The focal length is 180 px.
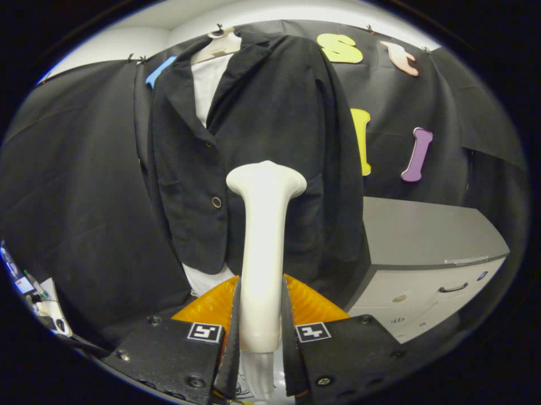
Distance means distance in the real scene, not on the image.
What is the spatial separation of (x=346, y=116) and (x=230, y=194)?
0.255 meters

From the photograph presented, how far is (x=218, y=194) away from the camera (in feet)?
1.036

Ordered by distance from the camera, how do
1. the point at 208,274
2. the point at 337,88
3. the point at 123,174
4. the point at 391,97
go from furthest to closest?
1. the point at 123,174
2. the point at 391,97
3. the point at 208,274
4. the point at 337,88

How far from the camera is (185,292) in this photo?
43.19 inches

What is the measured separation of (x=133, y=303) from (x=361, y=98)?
178.3cm

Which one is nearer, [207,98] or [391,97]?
[207,98]

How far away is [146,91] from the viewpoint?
665 mm

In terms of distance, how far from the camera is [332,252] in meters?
0.337

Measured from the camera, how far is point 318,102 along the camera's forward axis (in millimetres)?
243

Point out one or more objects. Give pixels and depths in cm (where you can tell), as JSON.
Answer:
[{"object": "grey cabinet", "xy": [428, 236]}, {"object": "white shirt", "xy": [207, 84], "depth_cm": 26.9}, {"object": "pale hanger", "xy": [217, 46]}, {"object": "black jacket", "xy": [258, 141], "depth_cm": 27.5}, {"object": "white garment steamer", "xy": [264, 247], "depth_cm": 13.3}]

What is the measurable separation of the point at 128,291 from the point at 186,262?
89.4 cm

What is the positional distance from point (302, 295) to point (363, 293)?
0.882 feet

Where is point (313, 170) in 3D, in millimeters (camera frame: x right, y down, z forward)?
(68, -58, 276)

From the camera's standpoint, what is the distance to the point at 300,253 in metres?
0.310

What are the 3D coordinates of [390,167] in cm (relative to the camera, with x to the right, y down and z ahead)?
(51.6, -17.1, 64.2)

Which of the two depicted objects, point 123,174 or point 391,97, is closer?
point 391,97

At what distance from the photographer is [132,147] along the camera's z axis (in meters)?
0.734

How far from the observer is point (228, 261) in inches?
13.75
